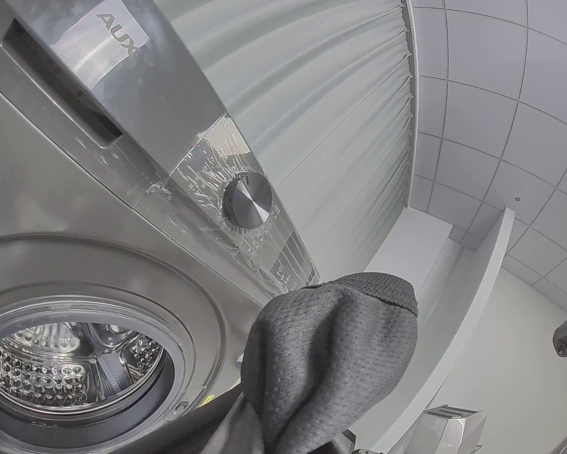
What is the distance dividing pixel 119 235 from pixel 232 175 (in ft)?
0.385

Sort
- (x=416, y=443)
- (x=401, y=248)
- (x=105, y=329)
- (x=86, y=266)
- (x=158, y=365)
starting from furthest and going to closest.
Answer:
1. (x=401, y=248)
2. (x=105, y=329)
3. (x=158, y=365)
4. (x=416, y=443)
5. (x=86, y=266)

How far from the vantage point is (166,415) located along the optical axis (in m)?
0.265

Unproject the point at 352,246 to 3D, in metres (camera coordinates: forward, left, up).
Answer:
(1.913, -0.608, -0.158)

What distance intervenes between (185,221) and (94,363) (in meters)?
0.525

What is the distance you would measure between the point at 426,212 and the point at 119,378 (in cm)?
343.4

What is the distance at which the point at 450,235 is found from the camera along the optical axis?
268.1 centimetres

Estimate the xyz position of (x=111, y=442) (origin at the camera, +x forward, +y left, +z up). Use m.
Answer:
(0.191, 0.289, -0.349)

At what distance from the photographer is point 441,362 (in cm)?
127.5

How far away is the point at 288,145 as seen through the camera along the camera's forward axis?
37.48 inches

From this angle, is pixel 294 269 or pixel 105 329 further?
pixel 105 329

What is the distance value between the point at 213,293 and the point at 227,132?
180 millimetres

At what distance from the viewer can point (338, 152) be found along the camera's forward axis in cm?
125.3

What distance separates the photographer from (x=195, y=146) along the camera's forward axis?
0.175m

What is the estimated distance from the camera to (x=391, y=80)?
56.47 inches

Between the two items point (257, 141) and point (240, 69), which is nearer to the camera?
point (240, 69)

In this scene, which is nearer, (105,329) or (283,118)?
(105,329)

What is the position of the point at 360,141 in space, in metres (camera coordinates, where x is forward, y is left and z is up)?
(1.397, -0.503, 0.563)

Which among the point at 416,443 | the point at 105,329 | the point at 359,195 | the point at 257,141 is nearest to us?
the point at 416,443

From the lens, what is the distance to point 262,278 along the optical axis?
29.9cm

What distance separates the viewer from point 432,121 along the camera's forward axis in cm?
186.2

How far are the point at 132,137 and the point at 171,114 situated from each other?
0.035m

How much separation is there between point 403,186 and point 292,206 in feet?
6.534
